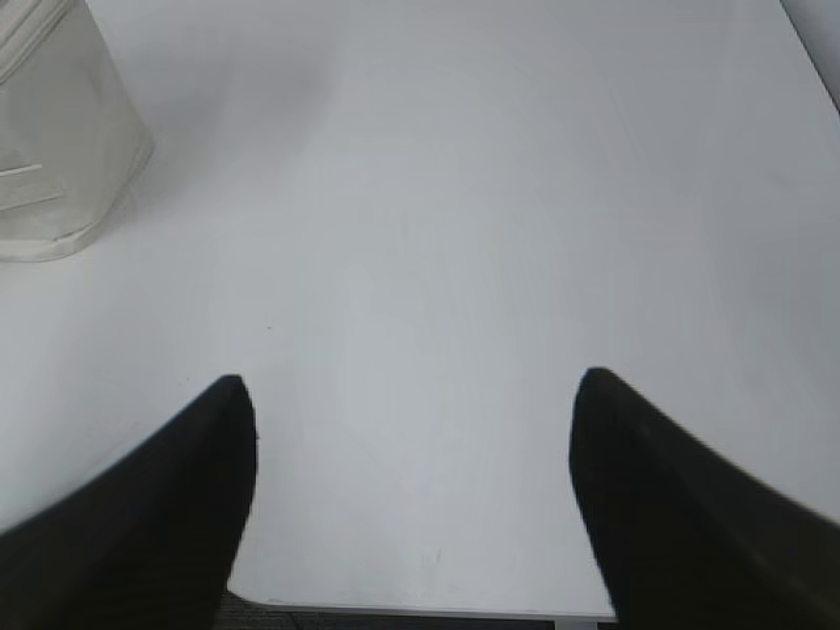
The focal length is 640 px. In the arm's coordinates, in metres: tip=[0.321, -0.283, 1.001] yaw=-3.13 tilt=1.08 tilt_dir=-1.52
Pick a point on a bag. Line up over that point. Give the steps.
Bag: pixel (59, 145)
Spot straight below the gripper: (443, 611)
Error right in the picture ≈ -0.179 m
Error up in the picture ≈ 0.203 m
Picture right, in the arm's axes = (cos(yaw), sin(yaw)) = (cos(-3.13), sin(-3.13)) = (-1.000, -0.012)
Picture up, in the arm's axes = (-sin(yaw), cos(yaw)) = (0.012, -1.000)
Move = error right × picture right + error up × picture up = -0.179 × (-1.000, -0.012) + 0.203 × (0.012, -1.000) = (0.181, -0.201) m
New position = tip + move = (0.321, -0.283) + (0.181, -0.201) = (0.502, -0.484) m
Length of the move = √(0.181² + (-0.201)²) = 0.270 m
Lined up before moving (within 0.02 m)? 0.270 ≥ 0.02, so no
